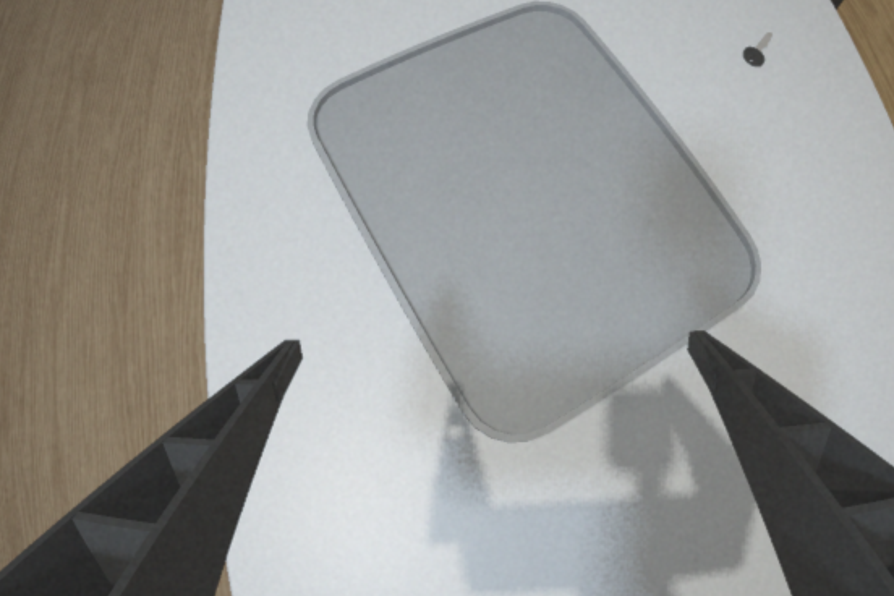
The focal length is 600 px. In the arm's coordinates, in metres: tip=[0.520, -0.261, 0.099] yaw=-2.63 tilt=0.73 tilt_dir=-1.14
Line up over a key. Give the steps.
Key: pixel (755, 52)
Going straight down, the gripper lands at: (473, 413)
Gap right in the picture ~ 0.239 m
Gap up in the picture ~ 0.288 m
Picture right, in the arm's axes = (cos(yaw), sin(yaw)) = (cos(-2.63), sin(-2.63)) = (-0.872, -0.490)
Picture up, in the arm's axes = (-sin(yaw), cos(yaw)) = (0.490, -0.872)
Move = gap right * picture right + gap up * picture up = 0.239 * (-0.872, -0.490) + 0.288 * (0.490, -0.872) = (-0.067, -0.368) m
Target = tip + move = (0.520, -0.261) + (-0.067, -0.368) = (0.453, -0.629) m
Distance to move = sqrt((-0.067)**2 + (-0.368)**2) = 0.374 m
Lined up before the move (within 0.02 m)? 0.374 >= 0.02, so no
